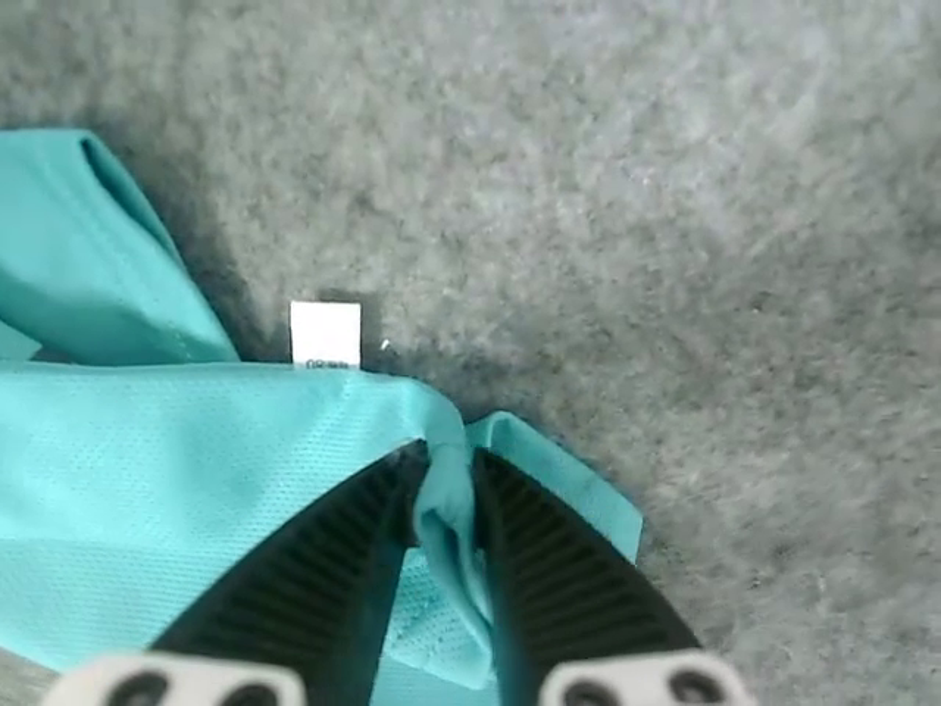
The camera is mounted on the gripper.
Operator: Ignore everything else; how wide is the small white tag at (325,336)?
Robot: 0.014m.
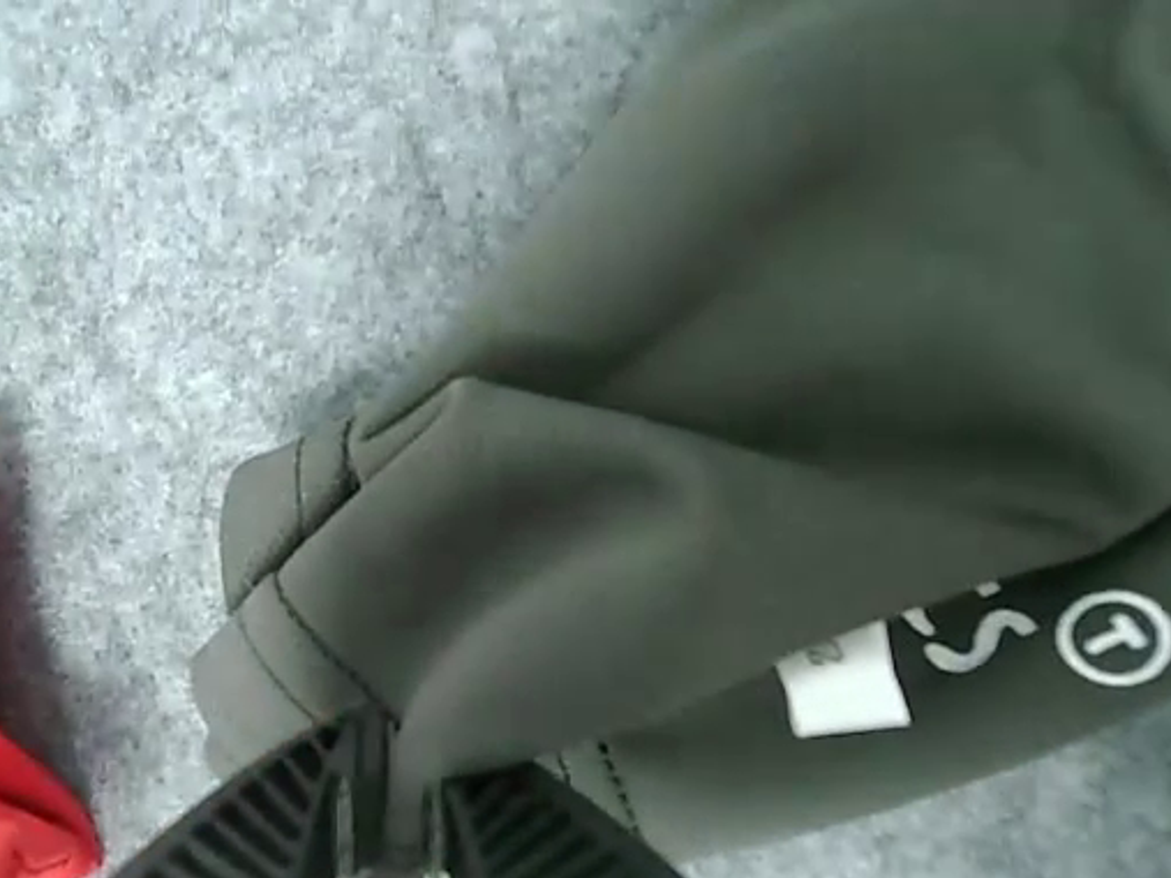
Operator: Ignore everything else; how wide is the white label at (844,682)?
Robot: 0.014m.
